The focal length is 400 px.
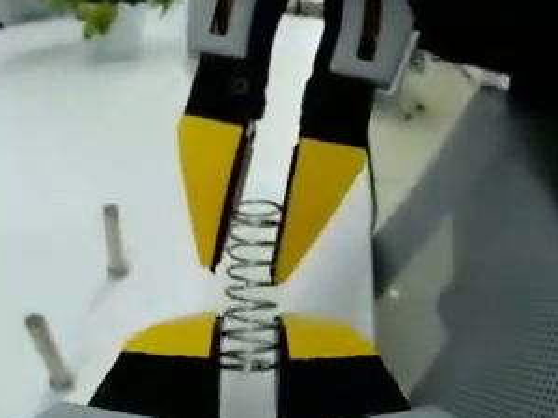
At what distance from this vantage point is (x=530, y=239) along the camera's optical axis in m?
0.194

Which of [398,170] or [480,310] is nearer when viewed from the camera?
[480,310]

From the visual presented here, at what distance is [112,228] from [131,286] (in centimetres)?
4.8

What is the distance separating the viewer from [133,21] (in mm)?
756

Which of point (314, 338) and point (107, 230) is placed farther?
point (107, 230)

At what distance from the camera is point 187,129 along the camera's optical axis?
116mm

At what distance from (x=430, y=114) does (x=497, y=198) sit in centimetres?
345.9

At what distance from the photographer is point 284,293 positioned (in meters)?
0.287

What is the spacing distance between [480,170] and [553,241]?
3.46 inches

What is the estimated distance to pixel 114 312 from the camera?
246 mm

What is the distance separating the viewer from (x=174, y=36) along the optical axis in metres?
1.065

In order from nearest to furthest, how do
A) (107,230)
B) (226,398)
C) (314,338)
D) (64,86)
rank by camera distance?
(314,338), (226,398), (107,230), (64,86)

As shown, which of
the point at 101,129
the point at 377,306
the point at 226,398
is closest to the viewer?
the point at 226,398

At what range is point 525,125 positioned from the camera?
22.2 cm

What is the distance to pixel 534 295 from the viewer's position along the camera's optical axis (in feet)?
0.586

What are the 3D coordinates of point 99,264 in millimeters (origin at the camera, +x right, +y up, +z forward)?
(-135, -47, 281)

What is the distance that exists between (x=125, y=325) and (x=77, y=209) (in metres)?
0.143

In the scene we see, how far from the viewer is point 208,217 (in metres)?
0.118

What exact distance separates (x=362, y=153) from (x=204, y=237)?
0.054m

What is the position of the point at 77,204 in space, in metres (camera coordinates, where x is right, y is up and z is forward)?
(-0.187, -0.002, 0.336)

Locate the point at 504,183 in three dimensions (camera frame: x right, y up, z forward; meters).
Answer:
(0.146, 0.010, 0.227)

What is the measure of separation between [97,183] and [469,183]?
336mm

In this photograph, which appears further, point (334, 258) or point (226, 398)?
point (334, 258)
